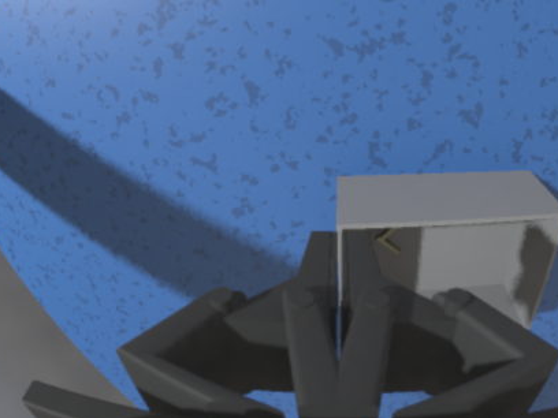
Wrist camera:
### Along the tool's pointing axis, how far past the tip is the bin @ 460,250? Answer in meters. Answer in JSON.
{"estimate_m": 0.120}

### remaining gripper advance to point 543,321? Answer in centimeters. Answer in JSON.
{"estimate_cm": 12.5}

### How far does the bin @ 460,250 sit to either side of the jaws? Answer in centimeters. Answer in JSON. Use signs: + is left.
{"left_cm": -7.8}

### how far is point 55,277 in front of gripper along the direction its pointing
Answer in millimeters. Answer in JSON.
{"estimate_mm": 124}

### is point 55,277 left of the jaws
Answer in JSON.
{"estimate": true}

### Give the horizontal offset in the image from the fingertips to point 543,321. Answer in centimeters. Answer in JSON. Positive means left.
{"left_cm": -17.0}

